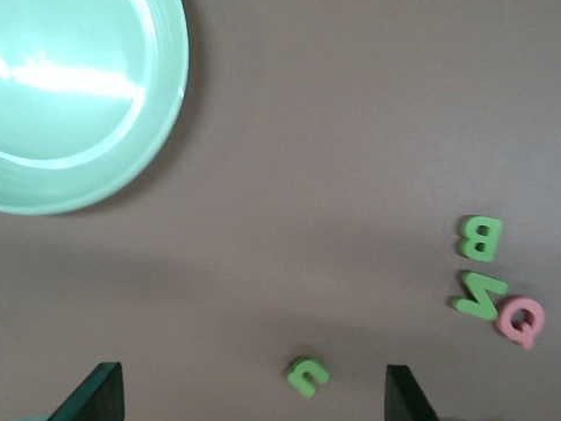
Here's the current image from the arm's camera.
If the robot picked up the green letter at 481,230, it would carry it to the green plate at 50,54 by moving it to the left in the frame.
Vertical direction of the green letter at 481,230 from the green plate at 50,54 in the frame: down
